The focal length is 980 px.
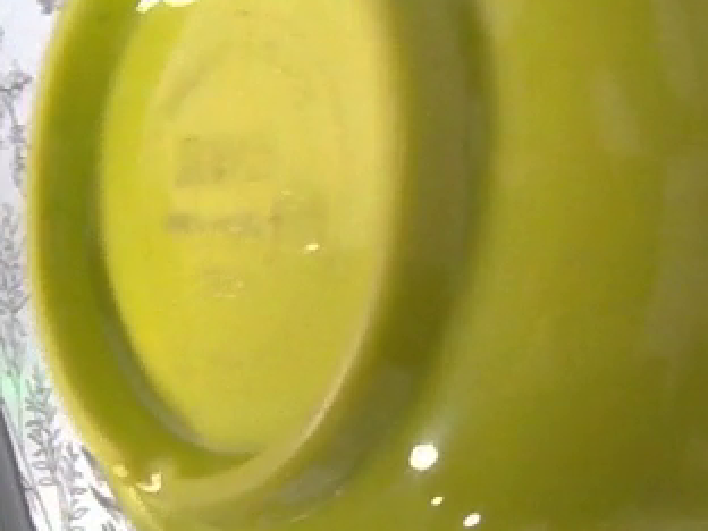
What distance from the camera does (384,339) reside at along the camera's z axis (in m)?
0.07

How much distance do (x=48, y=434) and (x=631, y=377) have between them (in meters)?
0.25

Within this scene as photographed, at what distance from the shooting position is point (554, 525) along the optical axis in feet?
0.24

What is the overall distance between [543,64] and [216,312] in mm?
38

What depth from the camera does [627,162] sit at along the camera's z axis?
0.07m

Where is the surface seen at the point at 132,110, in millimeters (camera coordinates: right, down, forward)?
(-22, -16, 104)

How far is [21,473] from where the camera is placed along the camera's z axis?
30.3 centimetres

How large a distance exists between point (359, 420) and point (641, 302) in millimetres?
23

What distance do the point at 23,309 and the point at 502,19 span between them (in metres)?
0.26

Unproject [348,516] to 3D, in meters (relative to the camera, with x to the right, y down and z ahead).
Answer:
(0.000, 0.020, 0.078)

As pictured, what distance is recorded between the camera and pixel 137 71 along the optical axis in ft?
0.34

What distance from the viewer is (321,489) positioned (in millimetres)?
78

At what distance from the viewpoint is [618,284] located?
0.07m

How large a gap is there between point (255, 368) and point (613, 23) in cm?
4.1

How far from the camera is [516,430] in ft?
0.23

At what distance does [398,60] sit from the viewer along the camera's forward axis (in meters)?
0.07

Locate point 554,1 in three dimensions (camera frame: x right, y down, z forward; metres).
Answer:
(0.015, -0.019, 0.071)
